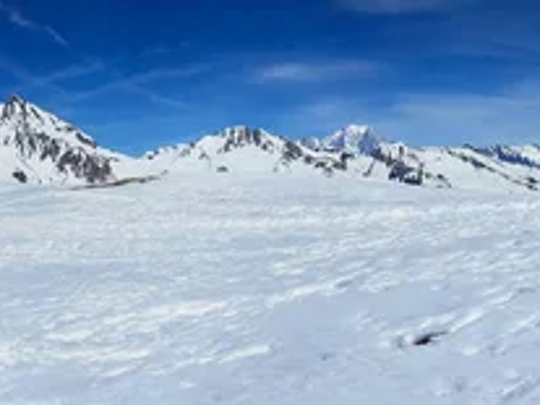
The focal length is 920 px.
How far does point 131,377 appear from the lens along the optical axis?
10.9 meters

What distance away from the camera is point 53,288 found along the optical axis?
17.8 meters

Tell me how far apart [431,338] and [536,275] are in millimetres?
3733

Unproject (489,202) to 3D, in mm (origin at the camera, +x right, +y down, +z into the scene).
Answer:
(7353, 1, 31646)

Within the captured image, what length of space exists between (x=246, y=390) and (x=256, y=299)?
5227 mm

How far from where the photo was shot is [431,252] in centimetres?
1840

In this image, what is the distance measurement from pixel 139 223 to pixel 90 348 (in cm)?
1875

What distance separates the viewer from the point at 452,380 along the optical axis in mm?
9228

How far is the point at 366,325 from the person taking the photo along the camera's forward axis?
12.2 metres

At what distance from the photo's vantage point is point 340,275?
16724mm

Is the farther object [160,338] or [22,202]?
[22,202]

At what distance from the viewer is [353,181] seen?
46.9m

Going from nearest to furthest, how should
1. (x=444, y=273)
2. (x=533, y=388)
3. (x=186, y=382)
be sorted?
(x=533, y=388)
(x=186, y=382)
(x=444, y=273)

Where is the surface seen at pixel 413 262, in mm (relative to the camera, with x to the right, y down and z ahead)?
(2612, 1100, 17109)

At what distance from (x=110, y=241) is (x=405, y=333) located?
15.6m

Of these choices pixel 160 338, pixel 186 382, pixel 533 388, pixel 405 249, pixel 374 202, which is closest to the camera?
pixel 533 388

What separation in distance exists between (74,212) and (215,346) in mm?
24676

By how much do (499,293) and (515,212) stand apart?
13.8m

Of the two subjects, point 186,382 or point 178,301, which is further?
point 178,301

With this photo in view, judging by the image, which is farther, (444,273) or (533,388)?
(444,273)

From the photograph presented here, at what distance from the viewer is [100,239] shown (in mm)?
26535

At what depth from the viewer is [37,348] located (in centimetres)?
1271

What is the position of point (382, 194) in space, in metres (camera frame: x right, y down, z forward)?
(4.83, -0.34, 40.46)
